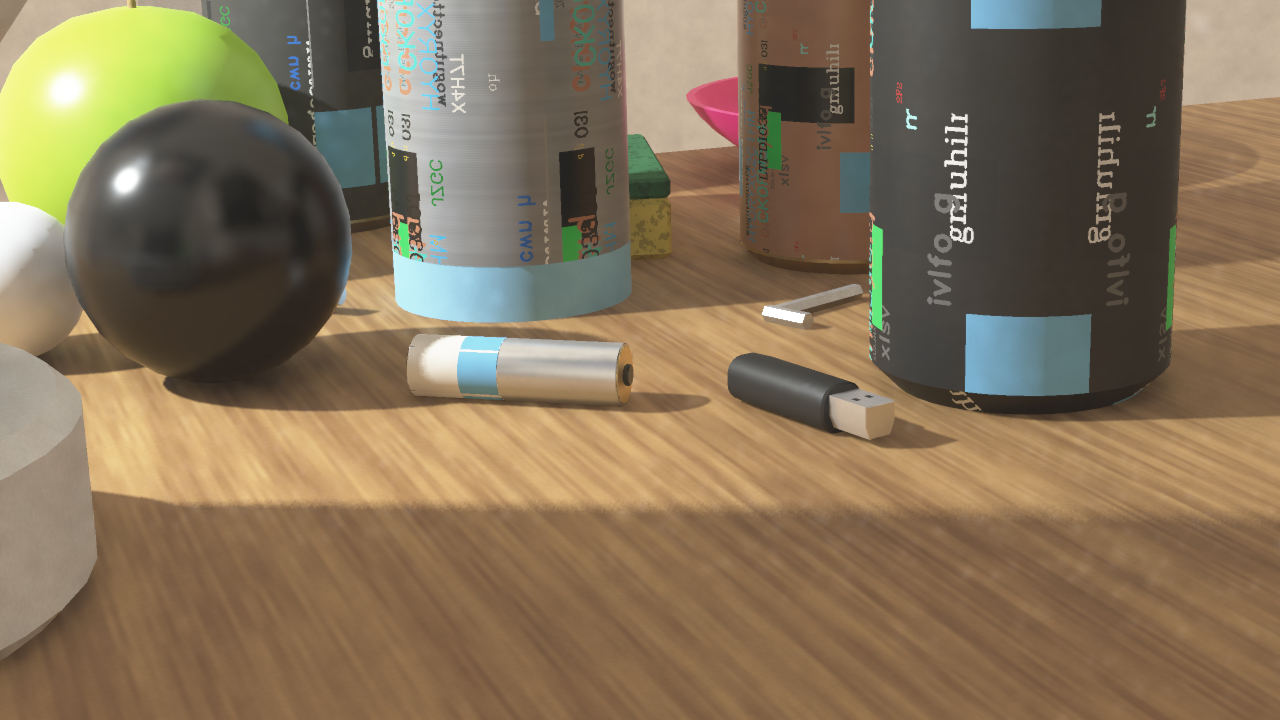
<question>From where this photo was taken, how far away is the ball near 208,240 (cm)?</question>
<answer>44.8</answer>
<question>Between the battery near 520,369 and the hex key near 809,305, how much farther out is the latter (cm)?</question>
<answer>7.8</answer>
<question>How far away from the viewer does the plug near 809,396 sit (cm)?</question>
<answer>43.2</answer>
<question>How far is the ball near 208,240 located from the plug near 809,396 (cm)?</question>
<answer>13.7</answer>
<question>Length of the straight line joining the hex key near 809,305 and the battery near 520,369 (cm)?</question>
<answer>10.7</answer>
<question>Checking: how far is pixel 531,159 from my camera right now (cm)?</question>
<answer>52.4</answer>
